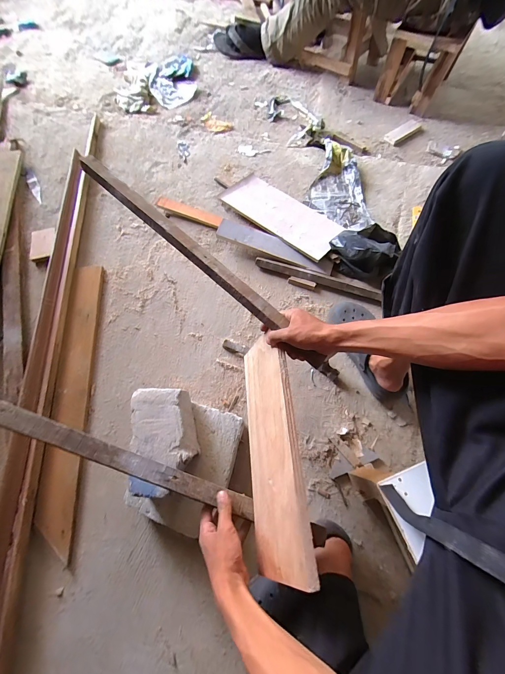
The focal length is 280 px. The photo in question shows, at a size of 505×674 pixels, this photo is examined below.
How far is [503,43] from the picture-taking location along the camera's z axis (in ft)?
4.654

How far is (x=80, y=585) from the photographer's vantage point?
23.54 inches

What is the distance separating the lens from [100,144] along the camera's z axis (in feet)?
3.494

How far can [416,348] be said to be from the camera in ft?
1.221

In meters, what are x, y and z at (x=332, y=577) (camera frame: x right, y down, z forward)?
(0.133, 0.398, 0.470)

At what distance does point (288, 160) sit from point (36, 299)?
3.060 feet

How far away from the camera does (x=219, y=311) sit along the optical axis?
81.3 cm

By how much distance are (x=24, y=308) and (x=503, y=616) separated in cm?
110.6

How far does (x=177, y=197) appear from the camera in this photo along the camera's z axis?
0.962m

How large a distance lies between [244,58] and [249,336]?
1311mm

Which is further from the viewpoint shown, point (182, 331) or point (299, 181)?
point (299, 181)

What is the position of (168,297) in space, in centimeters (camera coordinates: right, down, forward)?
(-24.6, -11.4, 82.8)

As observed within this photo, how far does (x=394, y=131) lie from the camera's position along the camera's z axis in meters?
1.118

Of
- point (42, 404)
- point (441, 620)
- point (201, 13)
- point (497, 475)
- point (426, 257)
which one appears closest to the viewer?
point (441, 620)

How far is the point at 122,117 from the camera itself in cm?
112.3

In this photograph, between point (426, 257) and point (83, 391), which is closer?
point (426, 257)

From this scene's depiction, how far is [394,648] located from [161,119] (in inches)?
60.92

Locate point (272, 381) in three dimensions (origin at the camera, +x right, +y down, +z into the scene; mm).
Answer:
(36, 78, 497)

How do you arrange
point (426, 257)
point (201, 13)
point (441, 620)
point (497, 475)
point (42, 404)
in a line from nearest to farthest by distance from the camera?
point (441, 620), point (497, 475), point (426, 257), point (42, 404), point (201, 13)

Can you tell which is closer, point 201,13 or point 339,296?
point 339,296

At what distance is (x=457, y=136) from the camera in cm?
110.8

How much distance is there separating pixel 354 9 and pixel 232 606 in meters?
1.716

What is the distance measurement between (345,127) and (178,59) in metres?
0.806
